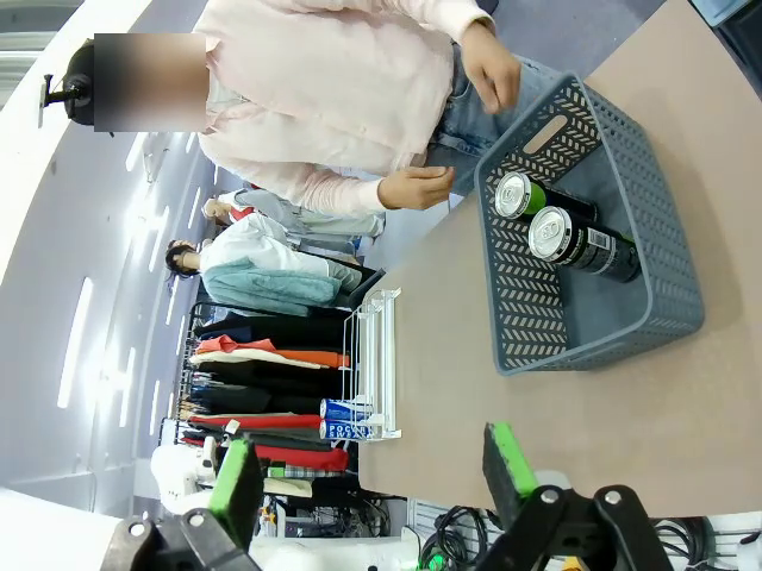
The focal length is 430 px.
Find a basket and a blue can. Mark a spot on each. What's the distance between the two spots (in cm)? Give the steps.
Basket: pixel (560, 318), depth: about 53.6 cm
Blue can: pixel (331, 409), depth: about 107.7 cm
Difference across the image: about 45.1 cm
Depth difference = 107.7 - 53.6 = 54.1 cm
Straight-line distance = sqrt(difference across the image^2 + depth difference^2) = sqrt(45.1^2 + 54.1^2) = 70.4 cm
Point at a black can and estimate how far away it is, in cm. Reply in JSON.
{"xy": [564, 238], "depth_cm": 41.7}
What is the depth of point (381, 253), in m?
3.029
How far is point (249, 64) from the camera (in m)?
0.643
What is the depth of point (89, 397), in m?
2.838
